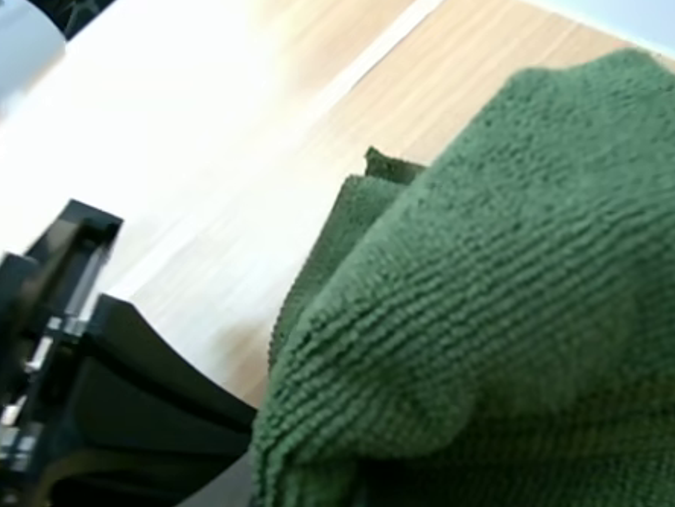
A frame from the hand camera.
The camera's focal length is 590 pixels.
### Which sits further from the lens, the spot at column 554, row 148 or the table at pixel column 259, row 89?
the table at pixel column 259, row 89

